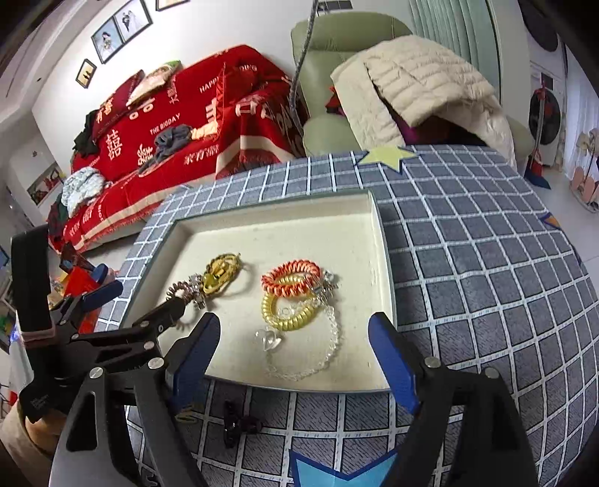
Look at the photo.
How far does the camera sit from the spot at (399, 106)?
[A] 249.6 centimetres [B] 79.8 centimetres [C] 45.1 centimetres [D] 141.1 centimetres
[C] 45.1 centimetres
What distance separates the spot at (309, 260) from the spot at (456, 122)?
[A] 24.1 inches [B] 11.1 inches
[A] 24.1 inches
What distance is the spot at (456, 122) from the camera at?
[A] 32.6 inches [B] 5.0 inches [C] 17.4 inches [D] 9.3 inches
[C] 17.4 inches
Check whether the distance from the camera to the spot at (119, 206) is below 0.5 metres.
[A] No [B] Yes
[A] No
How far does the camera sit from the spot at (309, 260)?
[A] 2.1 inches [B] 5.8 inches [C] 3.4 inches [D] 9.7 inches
[D] 9.7 inches
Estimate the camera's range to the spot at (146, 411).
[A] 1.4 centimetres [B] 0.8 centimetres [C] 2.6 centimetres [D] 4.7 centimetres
[D] 4.7 centimetres
